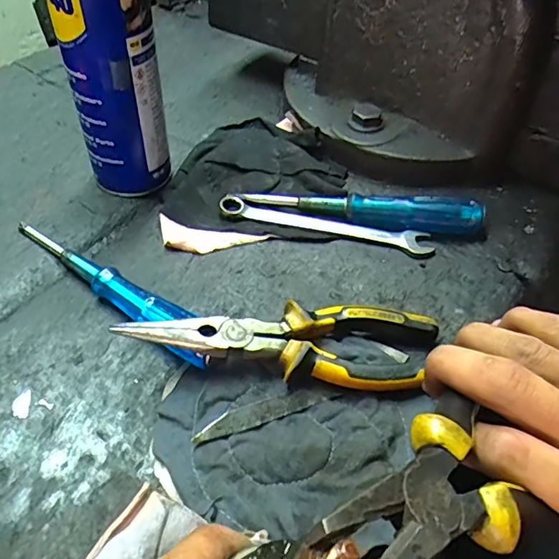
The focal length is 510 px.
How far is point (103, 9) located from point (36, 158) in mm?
190

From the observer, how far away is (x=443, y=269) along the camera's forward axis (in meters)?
0.38

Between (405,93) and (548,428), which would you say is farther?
(405,93)

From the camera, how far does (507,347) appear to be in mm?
229

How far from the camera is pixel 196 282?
0.37 metres

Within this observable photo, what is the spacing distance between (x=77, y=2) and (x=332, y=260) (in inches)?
9.31

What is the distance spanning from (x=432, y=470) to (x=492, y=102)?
0.31 meters

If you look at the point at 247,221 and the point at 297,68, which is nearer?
the point at 247,221

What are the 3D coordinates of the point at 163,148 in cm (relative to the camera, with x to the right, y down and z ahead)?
(-9.6, -10.8, 41.7)

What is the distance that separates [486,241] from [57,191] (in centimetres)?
35.2

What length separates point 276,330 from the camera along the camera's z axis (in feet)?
0.99

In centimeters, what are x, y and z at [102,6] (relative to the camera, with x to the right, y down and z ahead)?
(-10.9, -16.9, 31.3)

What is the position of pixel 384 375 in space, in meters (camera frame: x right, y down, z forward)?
(0.061, 0.056, 0.294)

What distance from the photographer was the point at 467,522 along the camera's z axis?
0.580 ft

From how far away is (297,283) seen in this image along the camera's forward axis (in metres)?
0.37

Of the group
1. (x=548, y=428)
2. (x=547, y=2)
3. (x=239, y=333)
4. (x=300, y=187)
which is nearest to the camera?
(x=548, y=428)

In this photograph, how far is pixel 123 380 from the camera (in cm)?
31.4

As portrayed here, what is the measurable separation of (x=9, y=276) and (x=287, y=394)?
21.7 centimetres

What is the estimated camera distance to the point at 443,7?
0.38 m

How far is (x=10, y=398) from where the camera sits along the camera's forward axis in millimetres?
300

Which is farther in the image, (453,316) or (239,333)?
(453,316)

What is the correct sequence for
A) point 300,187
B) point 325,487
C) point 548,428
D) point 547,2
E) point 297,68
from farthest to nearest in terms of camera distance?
point 297,68
point 300,187
point 547,2
point 325,487
point 548,428

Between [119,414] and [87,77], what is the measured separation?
22.8cm
